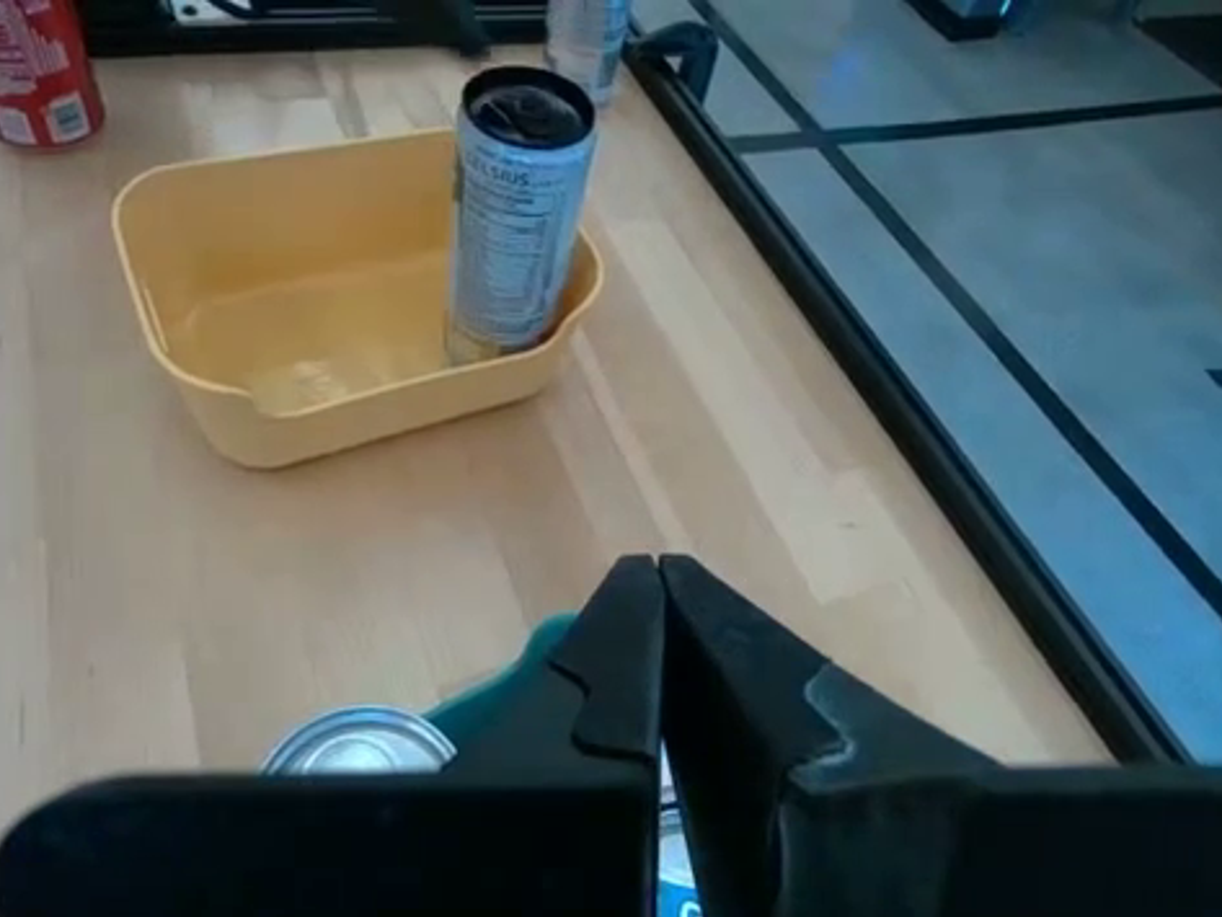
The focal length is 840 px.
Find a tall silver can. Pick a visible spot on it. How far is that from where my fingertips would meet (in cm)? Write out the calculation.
Where the fingertips would meet: pixel (662, 603), depth ≈ 10.9 cm
Tall silver can: pixel (574, 50), depth ≈ 59.1 cm
Ahead = object depth - fingertip depth = 59.1 - 10.9 = 48.2 cm
Right of the fingertips ≈ -1.5 cm
Down from the fingertips ≈ -30.9 cm
Distance = sqrt(ahead^2 + right^2 + down^2) = sqrt(48.2^2 + (-1.5)^2 + (-30.9)^2) = 57.3 cm
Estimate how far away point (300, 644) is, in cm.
35.3
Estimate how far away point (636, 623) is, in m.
0.09
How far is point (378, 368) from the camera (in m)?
0.45
